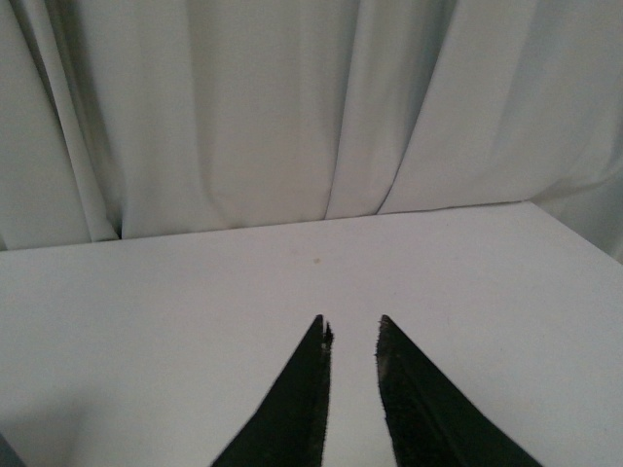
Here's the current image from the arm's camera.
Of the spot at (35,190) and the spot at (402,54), the spot at (402,54) is higher.
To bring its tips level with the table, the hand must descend 22 centimetres.
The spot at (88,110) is 19 centimetres above the table.
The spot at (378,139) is 14 centimetres above the table.
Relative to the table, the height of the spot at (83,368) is 0 centimetres.
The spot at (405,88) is 20 centimetres above the table.
